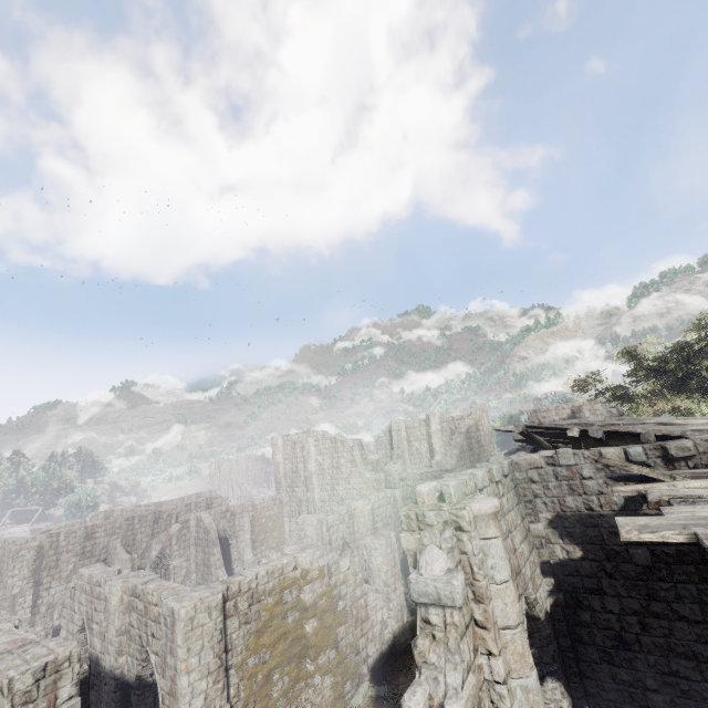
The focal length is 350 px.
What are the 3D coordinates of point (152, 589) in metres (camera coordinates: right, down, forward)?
(-7.12, 8.29, 12.48)

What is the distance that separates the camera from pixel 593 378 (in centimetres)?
2220

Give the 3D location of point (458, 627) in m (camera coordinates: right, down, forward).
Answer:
(1.55, 4.05, 5.24)

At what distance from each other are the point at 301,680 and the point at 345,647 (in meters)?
2.52

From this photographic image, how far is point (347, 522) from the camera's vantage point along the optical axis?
2381 cm

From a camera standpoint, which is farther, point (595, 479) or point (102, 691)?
point (102, 691)

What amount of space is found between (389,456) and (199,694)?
31887mm

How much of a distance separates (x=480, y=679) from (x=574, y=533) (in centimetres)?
622

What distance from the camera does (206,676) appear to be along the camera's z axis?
408 inches

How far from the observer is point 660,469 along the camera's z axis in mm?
8547

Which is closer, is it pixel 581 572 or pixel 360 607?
pixel 581 572

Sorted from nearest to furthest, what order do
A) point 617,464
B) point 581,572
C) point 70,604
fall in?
point 617,464 → point 581,572 → point 70,604

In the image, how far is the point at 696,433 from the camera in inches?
364

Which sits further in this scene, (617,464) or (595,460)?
(595,460)

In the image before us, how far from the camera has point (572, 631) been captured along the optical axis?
9.73m

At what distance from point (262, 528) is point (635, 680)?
31.4 m

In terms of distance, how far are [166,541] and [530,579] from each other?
28.3 metres

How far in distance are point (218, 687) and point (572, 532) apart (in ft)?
37.1

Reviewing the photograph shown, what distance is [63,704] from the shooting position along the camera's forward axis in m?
7.92

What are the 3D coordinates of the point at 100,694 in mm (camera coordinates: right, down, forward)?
(-10102, 13536, 14086)

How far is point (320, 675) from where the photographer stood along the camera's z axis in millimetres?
13141

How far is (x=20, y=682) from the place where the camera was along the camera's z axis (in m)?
7.47

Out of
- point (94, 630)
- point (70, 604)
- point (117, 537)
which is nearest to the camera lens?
point (94, 630)
